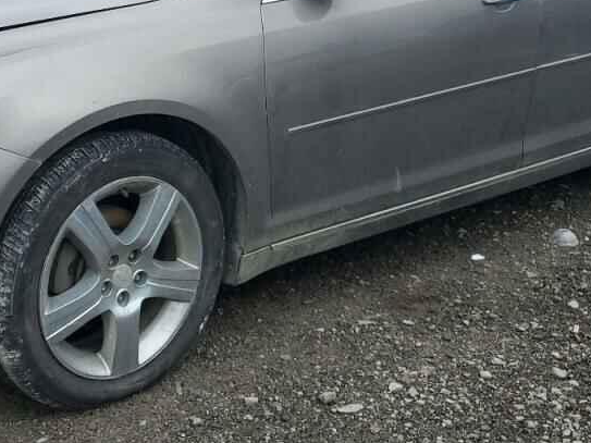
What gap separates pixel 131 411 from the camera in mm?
3375

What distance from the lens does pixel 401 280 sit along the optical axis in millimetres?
4340

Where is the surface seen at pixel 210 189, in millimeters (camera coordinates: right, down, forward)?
(-238, -88, 3439)

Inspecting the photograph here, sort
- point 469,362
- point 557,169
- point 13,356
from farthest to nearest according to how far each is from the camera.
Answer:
point 557,169
point 469,362
point 13,356

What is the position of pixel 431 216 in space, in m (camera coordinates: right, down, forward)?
(0.47, -0.02, 4.32)

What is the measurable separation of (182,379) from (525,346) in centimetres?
108

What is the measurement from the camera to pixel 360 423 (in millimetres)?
3373

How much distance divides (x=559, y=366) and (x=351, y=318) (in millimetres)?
662

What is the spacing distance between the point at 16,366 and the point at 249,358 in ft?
2.68

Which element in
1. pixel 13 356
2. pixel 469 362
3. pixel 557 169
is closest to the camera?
pixel 13 356

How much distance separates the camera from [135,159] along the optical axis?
3211mm

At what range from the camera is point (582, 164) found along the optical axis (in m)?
4.81

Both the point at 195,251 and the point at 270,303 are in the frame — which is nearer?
the point at 195,251

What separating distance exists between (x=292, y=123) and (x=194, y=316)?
0.63 m

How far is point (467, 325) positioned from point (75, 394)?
1.35 m

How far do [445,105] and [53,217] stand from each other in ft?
4.99

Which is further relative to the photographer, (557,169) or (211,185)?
(557,169)

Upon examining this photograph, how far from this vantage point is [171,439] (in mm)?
3255

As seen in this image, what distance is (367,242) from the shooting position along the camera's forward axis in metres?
4.68

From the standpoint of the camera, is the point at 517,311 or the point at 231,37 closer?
the point at 231,37

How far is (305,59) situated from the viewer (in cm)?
361

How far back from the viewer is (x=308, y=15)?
3630mm

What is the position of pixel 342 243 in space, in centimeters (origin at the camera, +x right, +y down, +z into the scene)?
(15, 7, 396)
